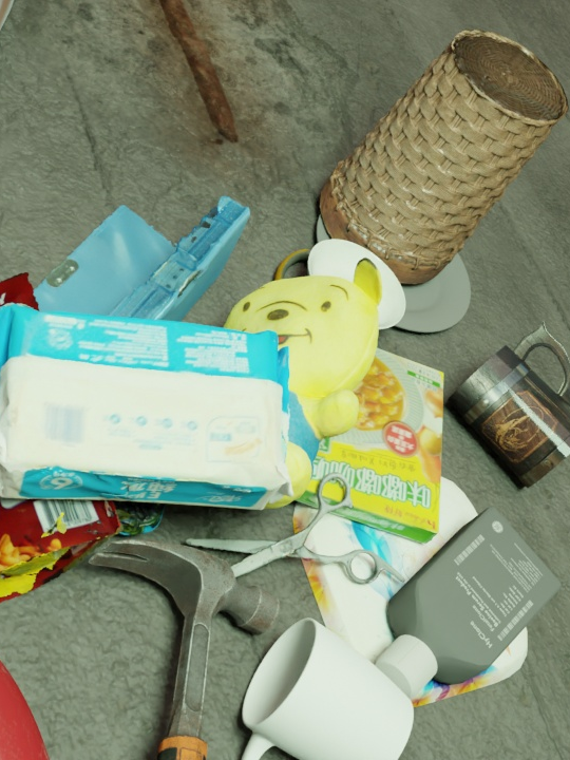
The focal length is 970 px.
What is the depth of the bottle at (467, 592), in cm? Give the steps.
Edges: (527, 544), (391, 679)
Real size ≈ 14.4 cm
Apparent size = √((527 - 391)² + (679 - 544)²) = 192 px
Distance from the camera = focal length · real size / apparent size = 970 · 14.4 / 192 = 72.8 cm
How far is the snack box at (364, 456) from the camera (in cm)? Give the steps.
Edges: (418, 363), (365, 524)
Real size ≈ 14.2 cm
Apparent size = √((418 - 365)² + (524 - 363)²) = 169 px
Distance from the camera = focal length · real size / apparent size = 970 · 14.2 / 169 = 81.5 cm
